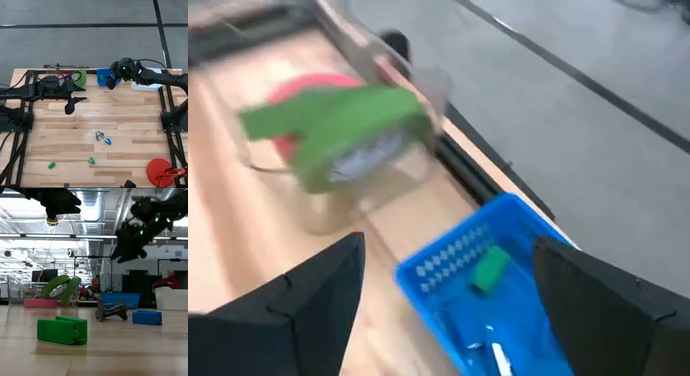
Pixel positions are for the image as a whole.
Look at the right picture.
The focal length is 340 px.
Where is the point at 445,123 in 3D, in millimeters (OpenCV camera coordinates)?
(7, -73, 388)

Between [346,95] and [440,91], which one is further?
[440,91]

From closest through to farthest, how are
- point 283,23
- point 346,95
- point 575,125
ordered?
point 346,95
point 283,23
point 575,125

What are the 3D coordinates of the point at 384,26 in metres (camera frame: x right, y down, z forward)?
(-0.358, -1.045, 2.178)

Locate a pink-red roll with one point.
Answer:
(307,84)

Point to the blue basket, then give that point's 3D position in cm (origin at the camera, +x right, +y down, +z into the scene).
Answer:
(491, 281), at (3.9, 7.1, 26.0)

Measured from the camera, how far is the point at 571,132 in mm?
1636

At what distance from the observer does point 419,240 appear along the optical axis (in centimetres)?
30.2

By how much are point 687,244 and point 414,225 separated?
1364 mm

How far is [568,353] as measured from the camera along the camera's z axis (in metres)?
0.09

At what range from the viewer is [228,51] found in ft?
1.52

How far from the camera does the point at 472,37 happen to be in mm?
2106

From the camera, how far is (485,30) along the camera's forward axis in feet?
7.11

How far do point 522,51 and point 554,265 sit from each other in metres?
2.16

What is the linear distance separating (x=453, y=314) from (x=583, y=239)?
116.3 cm

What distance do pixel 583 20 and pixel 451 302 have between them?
2.49 m

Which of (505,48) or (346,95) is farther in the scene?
(505,48)

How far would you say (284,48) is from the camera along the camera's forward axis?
0.48 metres

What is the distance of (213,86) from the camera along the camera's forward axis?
1.388ft
